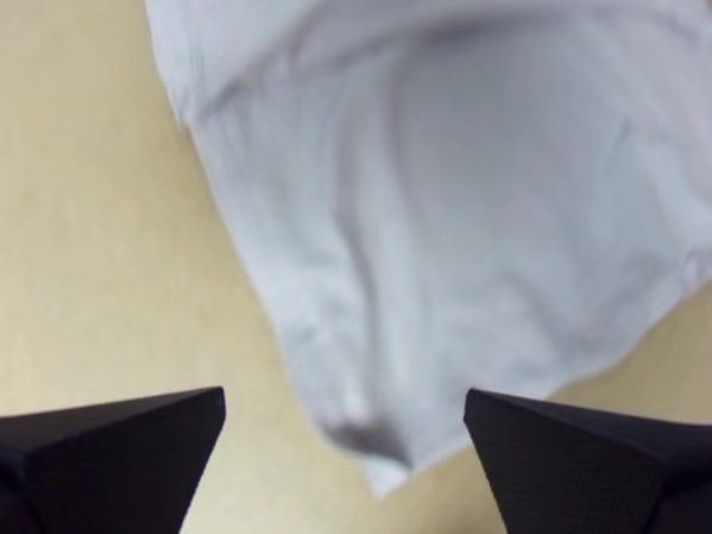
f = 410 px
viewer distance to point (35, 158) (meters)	0.191
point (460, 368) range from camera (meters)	0.226
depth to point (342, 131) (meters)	0.225
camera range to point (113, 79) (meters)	0.203
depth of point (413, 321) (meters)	0.223
